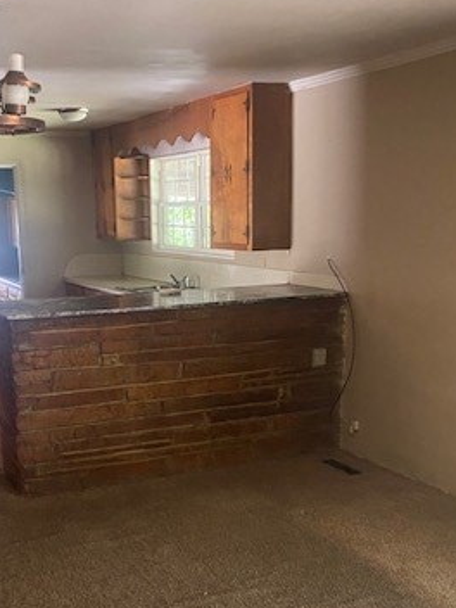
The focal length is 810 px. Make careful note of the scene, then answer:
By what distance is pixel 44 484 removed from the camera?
4185 millimetres

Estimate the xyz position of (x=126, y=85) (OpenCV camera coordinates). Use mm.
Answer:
(-654, -1392, 5264)

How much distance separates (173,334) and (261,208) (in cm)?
113

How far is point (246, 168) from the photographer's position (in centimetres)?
514

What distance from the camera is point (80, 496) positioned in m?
4.16

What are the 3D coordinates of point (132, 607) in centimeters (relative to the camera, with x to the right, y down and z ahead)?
(-36, 114, 292)

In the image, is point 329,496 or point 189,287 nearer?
point 329,496

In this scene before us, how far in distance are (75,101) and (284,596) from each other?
4080 millimetres

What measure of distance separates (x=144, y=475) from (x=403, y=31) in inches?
102

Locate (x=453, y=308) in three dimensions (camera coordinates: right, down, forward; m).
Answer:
(1.11, 0.03, 4.11)

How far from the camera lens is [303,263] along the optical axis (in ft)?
17.2

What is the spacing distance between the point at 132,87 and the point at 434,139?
6.90ft

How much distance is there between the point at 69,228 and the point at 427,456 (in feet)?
15.9

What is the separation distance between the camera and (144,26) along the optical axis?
3.57 m

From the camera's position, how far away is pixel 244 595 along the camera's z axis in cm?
303

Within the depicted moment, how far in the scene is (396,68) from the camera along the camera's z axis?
173 inches

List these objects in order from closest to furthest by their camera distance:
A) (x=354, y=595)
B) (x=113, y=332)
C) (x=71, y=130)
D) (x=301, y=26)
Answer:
(x=354, y=595) → (x=301, y=26) → (x=113, y=332) → (x=71, y=130)

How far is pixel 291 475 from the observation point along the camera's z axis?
448 centimetres

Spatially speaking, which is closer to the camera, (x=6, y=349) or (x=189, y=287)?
(x=6, y=349)

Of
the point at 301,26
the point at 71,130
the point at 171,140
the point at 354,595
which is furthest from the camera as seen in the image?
the point at 71,130

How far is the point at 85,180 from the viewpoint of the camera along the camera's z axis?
808 centimetres

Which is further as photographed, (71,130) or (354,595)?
(71,130)

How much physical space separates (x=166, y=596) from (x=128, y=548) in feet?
1.65
